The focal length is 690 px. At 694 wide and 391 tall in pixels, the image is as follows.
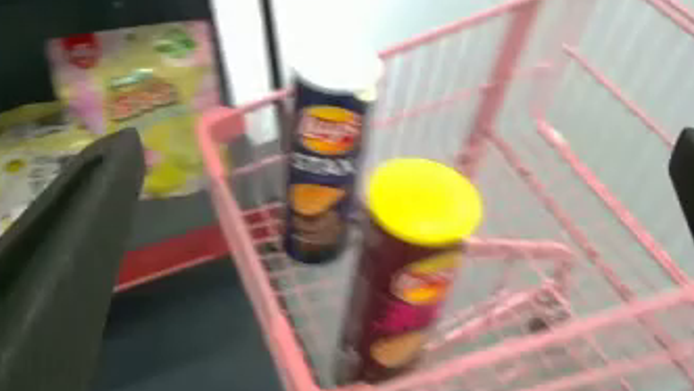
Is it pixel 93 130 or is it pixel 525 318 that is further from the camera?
pixel 525 318

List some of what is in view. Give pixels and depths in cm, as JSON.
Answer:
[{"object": "white lid", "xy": [337, 72], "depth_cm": 51.2}, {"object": "yellow lid", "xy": [423, 197], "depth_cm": 41.3}]

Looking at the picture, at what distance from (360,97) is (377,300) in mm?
157

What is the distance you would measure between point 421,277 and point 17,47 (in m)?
0.685

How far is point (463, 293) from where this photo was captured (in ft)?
4.041

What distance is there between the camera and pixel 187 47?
73.5 centimetres

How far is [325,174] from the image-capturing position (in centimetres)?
56.6

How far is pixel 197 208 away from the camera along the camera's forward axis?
2.649 feet

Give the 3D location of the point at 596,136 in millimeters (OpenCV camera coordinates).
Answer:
(623, -146, 1733)

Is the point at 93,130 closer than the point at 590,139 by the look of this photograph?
Yes

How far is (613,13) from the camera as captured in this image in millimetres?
2022

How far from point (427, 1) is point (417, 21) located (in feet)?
0.371

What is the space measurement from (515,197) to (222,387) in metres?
0.771

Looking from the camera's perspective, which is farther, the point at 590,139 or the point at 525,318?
the point at 590,139

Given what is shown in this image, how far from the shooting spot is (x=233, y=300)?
3.831 feet

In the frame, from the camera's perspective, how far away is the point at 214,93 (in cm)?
77.2

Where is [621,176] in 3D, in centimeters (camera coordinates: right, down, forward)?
(64.2, -4.3, 162.3)

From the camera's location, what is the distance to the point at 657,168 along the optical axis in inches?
63.77
